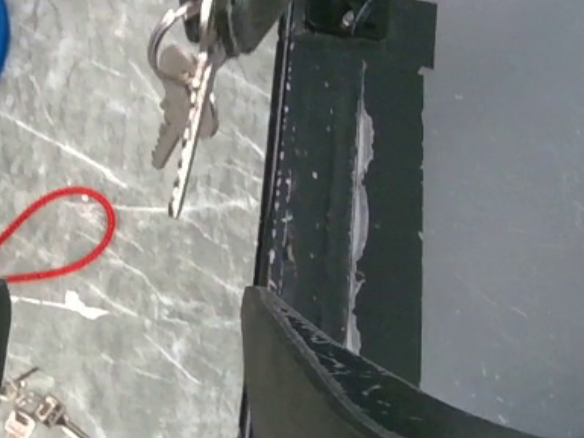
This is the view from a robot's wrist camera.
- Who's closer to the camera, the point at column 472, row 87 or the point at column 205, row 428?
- the point at column 205, row 428
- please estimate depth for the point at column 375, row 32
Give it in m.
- 0.579 m
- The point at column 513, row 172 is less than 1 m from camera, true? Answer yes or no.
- yes
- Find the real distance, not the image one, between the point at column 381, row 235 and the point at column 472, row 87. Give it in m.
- 0.161 m
